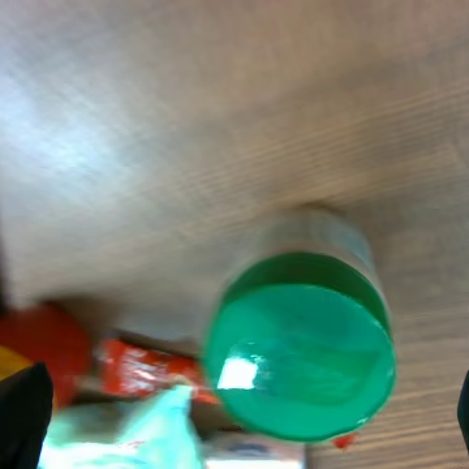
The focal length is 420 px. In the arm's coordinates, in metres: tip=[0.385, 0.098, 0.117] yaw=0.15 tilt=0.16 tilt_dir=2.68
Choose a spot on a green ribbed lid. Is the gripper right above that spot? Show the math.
Green ribbed lid: at (298, 358)
Going straight down, the gripper lands at: (274, 296)
Gap right in the picture ~ 0.009 m
Gap up in the picture ~ -0.022 m
Picture right, in the arm's axes = (cos(yaw), sin(yaw)) = (cos(0.15), sin(0.15)) = (0.989, 0.149)
Picture up, in the arm's axes = (-sin(yaw), cos(yaw)) = (-0.149, 0.989)
Move = gap right * picture right + gap up * picture up = 0.009 * (0.989, 0.149) + (-0.022) * (-0.149, 0.989) = (0.012, -0.020) m
Target = tip + move = (0.385, 0.098) + (0.012, -0.020) = (0.397, 0.078) m
Distance to move = sqrt(0.012**2 + (-0.020)**2) = 0.023 m
Lined up (within 0.02 m)? 0.023 >= 0.02, so no
